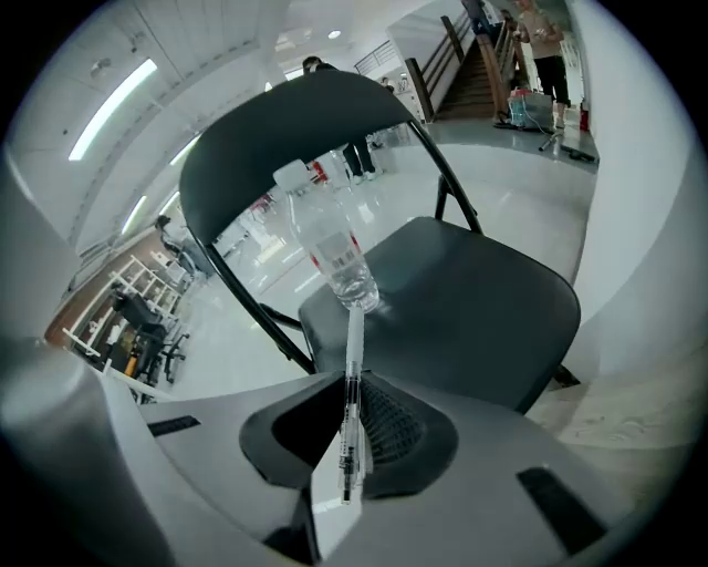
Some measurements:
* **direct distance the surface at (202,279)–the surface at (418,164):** 4.2 metres
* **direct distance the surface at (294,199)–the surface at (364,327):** 0.2 metres
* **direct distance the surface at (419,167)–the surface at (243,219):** 3.4 metres
